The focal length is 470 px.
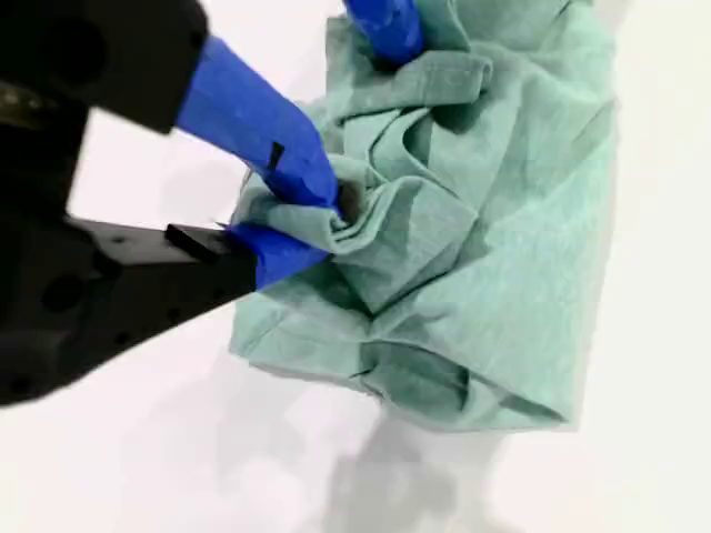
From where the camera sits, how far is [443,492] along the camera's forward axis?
0.150 meters

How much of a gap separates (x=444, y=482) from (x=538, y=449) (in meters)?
0.033

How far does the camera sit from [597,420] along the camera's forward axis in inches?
5.04

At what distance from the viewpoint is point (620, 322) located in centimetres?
12.9

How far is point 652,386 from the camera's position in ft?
0.401

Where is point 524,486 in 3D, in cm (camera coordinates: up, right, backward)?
(-7.1, 4.0, -13.6)

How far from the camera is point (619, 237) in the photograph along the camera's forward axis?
13.3 centimetres

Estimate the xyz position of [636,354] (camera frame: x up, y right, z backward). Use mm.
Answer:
(-28, 66, -126)

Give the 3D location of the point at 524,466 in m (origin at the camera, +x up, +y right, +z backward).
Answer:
(-0.065, 0.041, -0.137)

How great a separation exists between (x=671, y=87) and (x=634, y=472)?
0.369 feet

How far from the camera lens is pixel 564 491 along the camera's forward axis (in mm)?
130

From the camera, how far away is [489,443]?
143mm

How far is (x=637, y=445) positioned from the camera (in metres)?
0.122

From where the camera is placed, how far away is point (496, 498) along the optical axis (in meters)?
0.141

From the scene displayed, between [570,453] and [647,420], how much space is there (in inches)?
0.88
